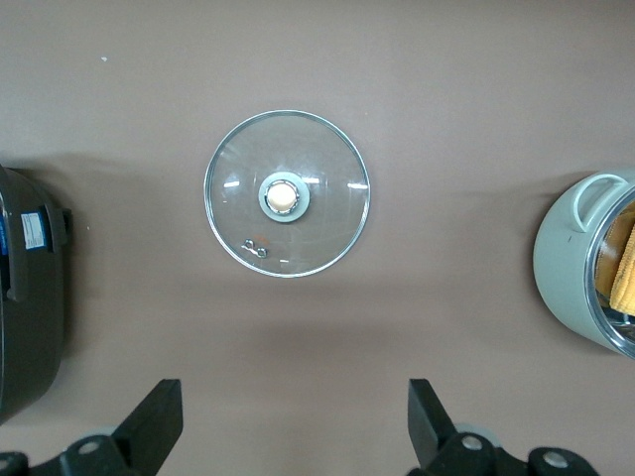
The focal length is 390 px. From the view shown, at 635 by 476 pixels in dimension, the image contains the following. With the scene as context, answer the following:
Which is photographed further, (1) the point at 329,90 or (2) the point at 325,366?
(2) the point at 325,366

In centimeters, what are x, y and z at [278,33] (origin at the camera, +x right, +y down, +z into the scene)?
(-5.9, -29.3, 53.5)

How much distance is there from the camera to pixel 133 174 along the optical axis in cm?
56.0

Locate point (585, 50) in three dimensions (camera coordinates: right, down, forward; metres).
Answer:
(0.368, -0.267, 0.530)

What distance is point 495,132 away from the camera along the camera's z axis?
1.786ft

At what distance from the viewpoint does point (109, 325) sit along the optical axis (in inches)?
23.08

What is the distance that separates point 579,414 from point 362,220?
0.451 meters

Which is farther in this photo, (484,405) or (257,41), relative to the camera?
(484,405)

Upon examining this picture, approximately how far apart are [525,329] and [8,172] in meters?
0.745

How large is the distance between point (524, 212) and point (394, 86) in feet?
0.857

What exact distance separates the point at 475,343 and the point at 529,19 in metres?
0.468

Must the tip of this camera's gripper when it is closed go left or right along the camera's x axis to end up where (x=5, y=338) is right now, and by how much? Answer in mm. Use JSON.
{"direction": "left", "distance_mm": 345}

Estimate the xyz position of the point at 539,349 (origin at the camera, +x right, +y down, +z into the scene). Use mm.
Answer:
(331, 163, 578)

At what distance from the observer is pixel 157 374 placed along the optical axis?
0.594m

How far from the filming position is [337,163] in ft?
1.814

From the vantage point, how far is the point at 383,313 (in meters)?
0.576

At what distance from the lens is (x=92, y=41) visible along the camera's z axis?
21.27 inches

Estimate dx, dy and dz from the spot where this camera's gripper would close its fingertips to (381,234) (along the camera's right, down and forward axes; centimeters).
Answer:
(9.9, -7.4, 39.9)

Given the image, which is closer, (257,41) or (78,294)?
(257,41)

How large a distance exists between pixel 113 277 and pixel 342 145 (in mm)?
395

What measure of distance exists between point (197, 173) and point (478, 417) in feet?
1.855

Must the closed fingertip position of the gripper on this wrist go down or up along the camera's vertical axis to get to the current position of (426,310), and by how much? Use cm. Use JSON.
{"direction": "down", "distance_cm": 4.0}

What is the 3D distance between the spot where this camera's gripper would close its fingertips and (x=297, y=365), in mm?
442

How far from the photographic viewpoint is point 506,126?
1.782 feet

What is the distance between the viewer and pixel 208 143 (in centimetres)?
55.3
